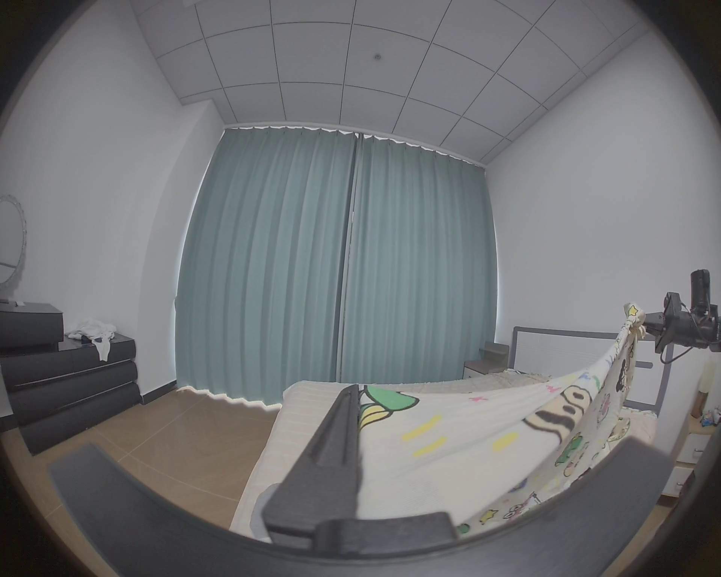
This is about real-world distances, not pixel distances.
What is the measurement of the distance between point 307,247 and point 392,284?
83.5 cm

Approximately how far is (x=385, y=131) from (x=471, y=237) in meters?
1.561

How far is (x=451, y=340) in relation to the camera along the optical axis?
1.815 metres

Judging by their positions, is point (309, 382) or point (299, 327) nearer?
point (309, 382)

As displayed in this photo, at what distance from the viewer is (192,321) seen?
1.459 metres

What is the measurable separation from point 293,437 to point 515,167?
2.973 meters

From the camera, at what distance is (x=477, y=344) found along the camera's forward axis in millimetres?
1876

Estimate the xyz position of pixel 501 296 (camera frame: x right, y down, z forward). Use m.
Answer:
(1.580, 0.089, 1.870)

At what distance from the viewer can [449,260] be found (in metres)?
1.876

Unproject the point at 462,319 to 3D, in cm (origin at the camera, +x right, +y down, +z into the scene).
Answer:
(105.6, 31.9, 185.3)

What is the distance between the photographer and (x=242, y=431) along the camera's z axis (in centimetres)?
107.6

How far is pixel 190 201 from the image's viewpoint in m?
1.436

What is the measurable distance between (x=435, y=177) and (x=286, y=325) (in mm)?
2220

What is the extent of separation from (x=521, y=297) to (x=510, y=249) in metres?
0.542

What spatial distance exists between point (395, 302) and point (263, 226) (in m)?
1.410

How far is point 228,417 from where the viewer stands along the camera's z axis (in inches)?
47.11

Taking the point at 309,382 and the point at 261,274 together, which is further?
the point at 261,274

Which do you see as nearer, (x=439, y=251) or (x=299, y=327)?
(x=299, y=327)

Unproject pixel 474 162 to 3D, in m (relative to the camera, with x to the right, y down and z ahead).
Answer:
(1.508, -1.656, 2.054)

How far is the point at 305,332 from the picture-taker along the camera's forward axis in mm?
1619

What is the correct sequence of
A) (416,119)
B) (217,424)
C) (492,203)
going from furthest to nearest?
1. (492,203)
2. (416,119)
3. (217,424)

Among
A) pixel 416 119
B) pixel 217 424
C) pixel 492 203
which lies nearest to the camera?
pixel 217 424

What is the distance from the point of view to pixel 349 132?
6.064 ft
